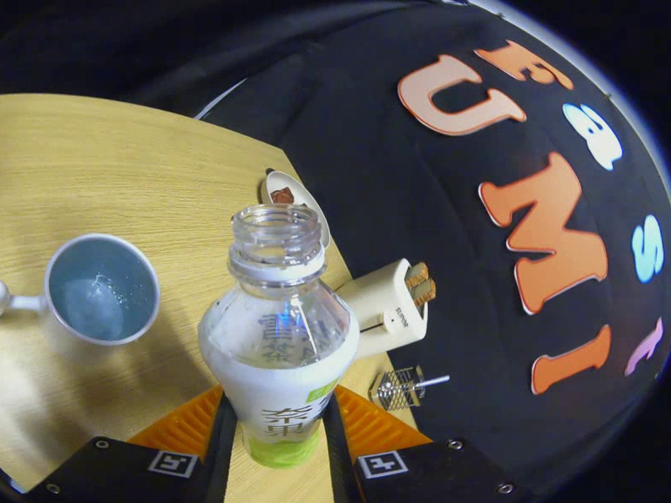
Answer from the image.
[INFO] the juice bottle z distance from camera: 83 millimetres
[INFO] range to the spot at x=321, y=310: 92 millimetres
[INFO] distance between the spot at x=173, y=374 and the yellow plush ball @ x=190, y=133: can't see any yellow plush ball
